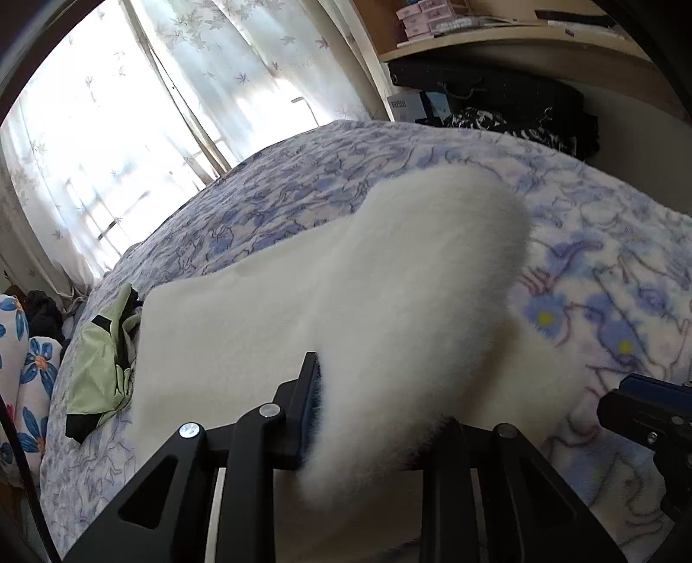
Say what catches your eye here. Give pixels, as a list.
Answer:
- pale green garment [103,359]
- white fleece garment [346,295]

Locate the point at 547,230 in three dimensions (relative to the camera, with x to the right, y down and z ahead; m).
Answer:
(0.211, -0.066, 0.211)

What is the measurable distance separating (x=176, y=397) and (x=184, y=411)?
0.012 metres

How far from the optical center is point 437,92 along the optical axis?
2.446 feet

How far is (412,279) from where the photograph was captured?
3.23 inches

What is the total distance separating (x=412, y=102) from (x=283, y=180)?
0.794 metres

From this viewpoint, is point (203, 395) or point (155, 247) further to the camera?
point (155, 247)

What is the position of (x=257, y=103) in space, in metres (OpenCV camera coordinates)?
(-0.402, -0.875, 0.945)

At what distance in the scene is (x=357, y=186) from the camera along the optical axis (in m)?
0.430

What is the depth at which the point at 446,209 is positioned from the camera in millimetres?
81

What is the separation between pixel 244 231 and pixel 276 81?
0.965 meters

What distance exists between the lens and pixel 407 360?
2.79 inches

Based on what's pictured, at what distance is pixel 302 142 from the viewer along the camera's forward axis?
804 millimetres

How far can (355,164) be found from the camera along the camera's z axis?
48.9 centimetres

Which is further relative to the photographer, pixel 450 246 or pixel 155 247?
pixel 155 247

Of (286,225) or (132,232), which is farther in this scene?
(132,232)

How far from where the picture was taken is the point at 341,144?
59.1 centimetres

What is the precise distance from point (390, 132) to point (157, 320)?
599 mm
